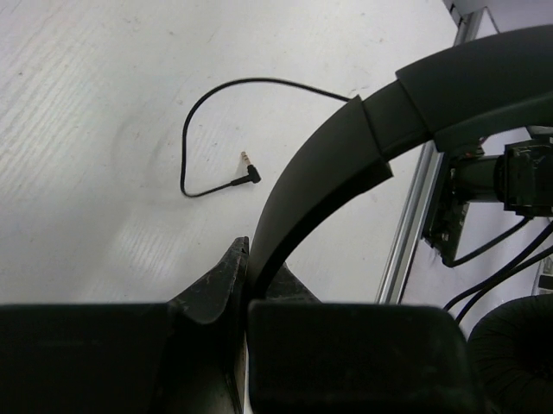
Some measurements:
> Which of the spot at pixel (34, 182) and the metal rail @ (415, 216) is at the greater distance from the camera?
metal rail @ (415, 216)
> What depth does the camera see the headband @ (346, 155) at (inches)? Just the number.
2.6
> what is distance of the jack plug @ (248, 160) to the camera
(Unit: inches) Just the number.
10.8
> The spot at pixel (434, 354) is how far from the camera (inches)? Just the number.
1.2
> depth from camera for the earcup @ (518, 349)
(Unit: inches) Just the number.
5.4
